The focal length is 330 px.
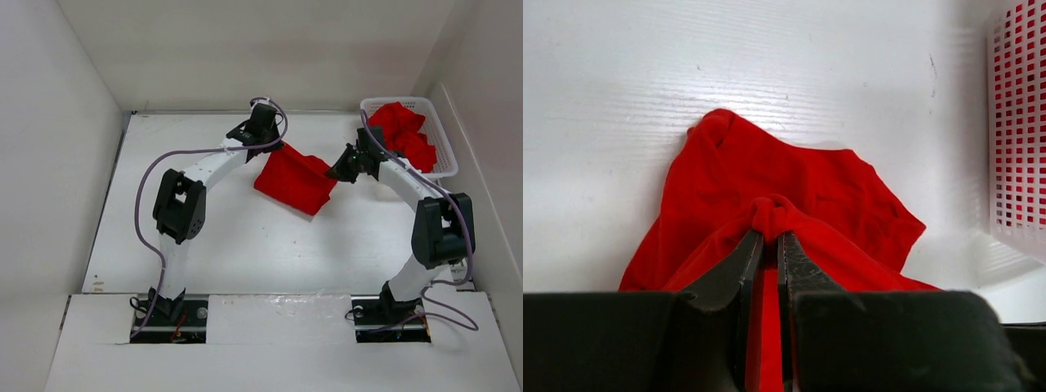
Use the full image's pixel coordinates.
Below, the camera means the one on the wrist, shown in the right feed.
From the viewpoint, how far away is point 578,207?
0.723ft

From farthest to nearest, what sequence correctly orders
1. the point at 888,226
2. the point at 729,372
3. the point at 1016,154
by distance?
the point at 1016,154, the point at 888,226, the point at 729,372

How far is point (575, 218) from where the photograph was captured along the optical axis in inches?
8.66

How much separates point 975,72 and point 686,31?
0.326 meters

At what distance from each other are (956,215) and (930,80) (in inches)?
6.24

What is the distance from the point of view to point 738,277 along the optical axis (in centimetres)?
8.8

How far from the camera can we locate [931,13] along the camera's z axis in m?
0.344

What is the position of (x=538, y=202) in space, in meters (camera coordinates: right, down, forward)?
(-0.161, 0.004, 0.211)

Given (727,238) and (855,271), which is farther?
(855,271)

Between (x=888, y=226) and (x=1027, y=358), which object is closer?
(x=1027, y=358)

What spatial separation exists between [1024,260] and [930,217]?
0.674ft

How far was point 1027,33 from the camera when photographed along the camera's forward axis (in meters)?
0.325

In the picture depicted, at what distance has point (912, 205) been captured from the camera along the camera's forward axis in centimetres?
35.2

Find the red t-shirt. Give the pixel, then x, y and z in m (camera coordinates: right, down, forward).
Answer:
[766,174], at (-0.015, -0.018, 0.268)

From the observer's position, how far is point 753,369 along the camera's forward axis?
3.41 inches

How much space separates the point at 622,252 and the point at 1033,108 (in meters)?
0.407

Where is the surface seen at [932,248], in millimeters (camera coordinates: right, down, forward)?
(169, 61, 370)

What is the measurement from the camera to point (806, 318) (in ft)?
0.105
